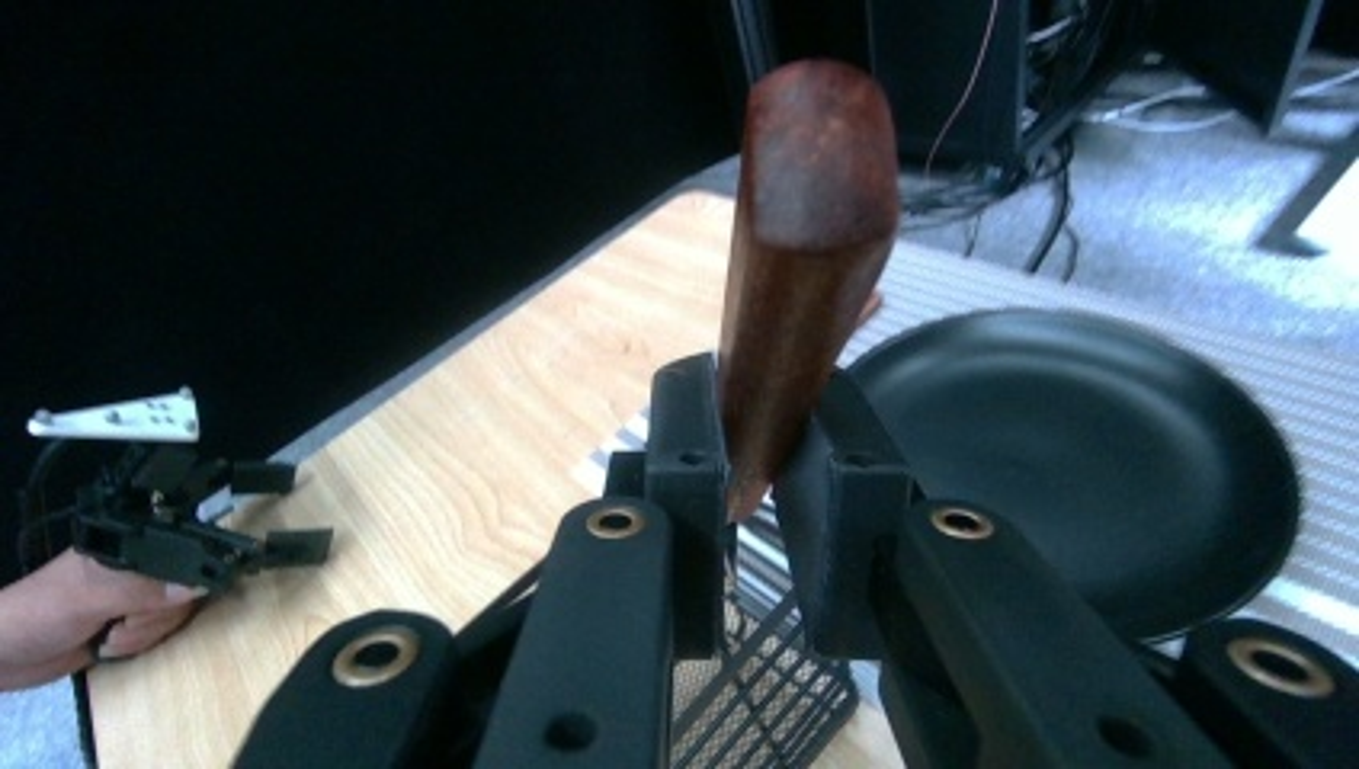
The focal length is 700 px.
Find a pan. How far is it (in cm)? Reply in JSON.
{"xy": [1062, 424], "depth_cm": 36.4}
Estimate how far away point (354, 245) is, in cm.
85.1
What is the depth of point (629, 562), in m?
0.064
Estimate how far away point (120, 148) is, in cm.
67.3
